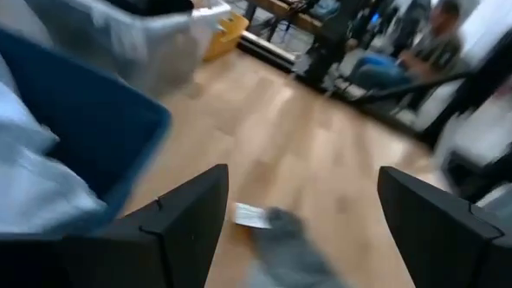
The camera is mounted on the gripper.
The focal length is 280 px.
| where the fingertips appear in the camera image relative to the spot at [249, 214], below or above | Above |
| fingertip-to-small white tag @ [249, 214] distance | 24 cm |
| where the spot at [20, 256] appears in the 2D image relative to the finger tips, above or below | Below |
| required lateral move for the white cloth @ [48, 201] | Left |
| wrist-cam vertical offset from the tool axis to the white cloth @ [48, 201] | 2 cm down |
